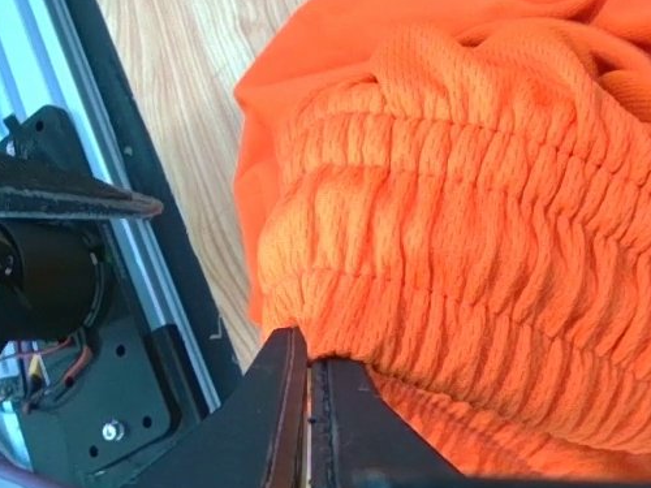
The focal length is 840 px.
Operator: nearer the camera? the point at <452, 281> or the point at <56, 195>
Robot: The point at <452, 281>
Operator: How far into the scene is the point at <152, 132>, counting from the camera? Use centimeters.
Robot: 45.2 cm
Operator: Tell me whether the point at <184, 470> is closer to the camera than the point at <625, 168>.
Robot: Yes
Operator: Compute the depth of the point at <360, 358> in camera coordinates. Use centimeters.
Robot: 13.3 cm
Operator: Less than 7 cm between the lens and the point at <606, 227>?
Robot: No
